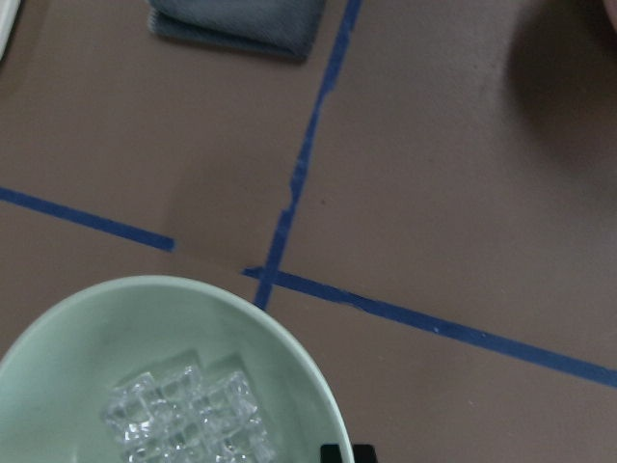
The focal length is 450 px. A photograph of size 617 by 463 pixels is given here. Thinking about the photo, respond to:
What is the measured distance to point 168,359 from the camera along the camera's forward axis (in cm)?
19.9

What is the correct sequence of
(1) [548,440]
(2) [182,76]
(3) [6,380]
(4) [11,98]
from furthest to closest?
(4) [11,98] > (2) [182,76] > (1) [548,440] > (3) [6,380]

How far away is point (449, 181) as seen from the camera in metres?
0.284

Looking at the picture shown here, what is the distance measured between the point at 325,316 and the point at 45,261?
0.696 ft

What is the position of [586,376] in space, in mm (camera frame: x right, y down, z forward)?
(163, 86, 261)

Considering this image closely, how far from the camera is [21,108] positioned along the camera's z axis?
34.5 cm

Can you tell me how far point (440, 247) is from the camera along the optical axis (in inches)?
11.08

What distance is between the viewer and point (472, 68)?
0.287 meters

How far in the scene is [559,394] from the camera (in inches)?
10.34

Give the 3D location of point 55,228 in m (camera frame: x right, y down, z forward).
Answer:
(-0.189, -0.001, 0.331)

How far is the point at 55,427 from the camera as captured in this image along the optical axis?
0.610 feet

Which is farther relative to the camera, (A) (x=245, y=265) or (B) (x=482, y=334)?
(A) (x=245, y=265)

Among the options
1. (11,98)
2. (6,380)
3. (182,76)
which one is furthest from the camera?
(11,98)

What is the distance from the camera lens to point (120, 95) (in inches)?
12.99

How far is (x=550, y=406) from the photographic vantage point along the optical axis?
26.3 cm

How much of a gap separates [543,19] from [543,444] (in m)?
0.261

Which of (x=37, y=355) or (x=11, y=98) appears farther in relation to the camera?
(x=11, y=98)

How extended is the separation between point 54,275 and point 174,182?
114 mm

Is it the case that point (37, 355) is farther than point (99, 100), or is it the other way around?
point (99, 100)

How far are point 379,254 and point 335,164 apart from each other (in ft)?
0.218

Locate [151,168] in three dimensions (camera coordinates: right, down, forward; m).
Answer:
(-0.113, -0.044, 0.321)

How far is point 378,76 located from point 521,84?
0.294 ft
